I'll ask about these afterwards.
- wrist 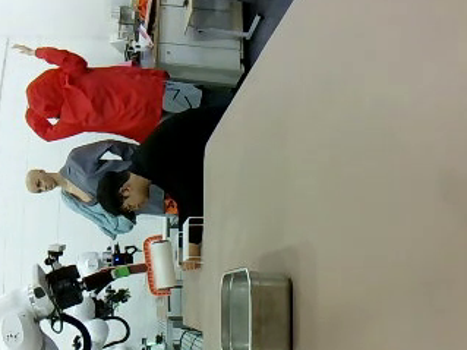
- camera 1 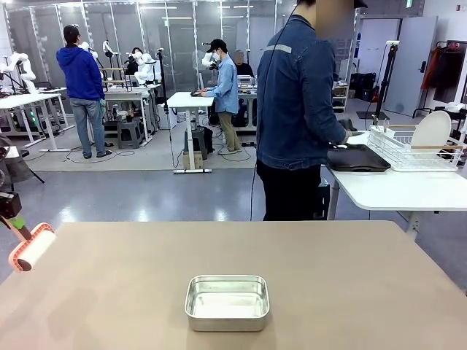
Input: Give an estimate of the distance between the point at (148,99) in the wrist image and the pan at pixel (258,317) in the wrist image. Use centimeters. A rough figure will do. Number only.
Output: 293
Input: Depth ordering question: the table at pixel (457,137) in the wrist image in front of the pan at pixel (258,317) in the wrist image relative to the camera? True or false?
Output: True
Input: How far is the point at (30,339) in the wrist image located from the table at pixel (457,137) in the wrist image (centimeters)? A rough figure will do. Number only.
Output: 98
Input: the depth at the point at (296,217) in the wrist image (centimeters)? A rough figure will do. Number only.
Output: 64
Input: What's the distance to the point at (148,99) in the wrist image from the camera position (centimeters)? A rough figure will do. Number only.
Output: 340
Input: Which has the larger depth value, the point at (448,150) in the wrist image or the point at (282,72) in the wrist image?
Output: point at (282,72) in the wrist image
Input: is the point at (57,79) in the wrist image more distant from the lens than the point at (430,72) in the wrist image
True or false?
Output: True
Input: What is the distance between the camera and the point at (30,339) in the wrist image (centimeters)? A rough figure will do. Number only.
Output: 103
